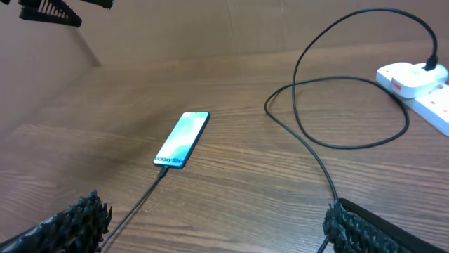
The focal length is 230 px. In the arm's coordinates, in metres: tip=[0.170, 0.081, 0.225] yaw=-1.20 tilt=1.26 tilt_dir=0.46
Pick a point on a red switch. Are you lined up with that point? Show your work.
Red switch: at (398, 86)
Where the gripper would land, going straight down: below the picture
Error right in the picture ≈ 0.254 m
Error up in the picture ≈ 0.284 m
Picture right, in the arm's axes = (cos(yaw), sin(yaw)) = (cos(-1.20), sin(-1.20)) = (0.362, -0.932)
Picture up, in the arm's axes = (-sin(yaw), cos(yaw)) = (0.932, 0.362)
Move = error right × picture right + error up × picture up = 0.254 × (0.362, -0.932) + 0.284 × (0.932, 0.362) = (0.357, -0.134) m
Target = tip + move = (0.170, 0.081) + (0.357, -0.134) = (0.527, -0.053) m
Length of the move = √(0.357² + (-0.134)²) = 0.381 m
Lined up (within 0.02 m)? 0.381 ≥ 0.02, so no
